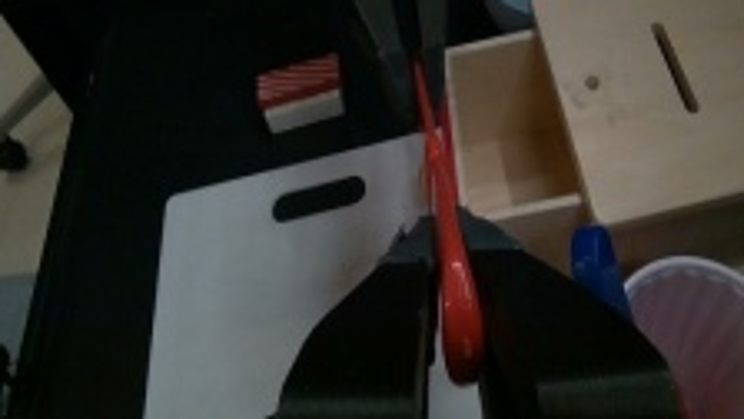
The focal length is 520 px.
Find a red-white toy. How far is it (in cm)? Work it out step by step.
Location: (300, 88)
Edges: (260, 107), (339, 84)
Apparent size = sqrt((339 - 260)^2 + (107 - 84)^2) = 82 px
Real size: about 7.5 cm
Distance from the camera = focal length * real size / apparent size = 520 * 7.5 / 82 = 47.6 cm
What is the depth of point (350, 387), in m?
0.074
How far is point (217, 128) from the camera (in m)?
0.501
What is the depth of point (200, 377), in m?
0.390
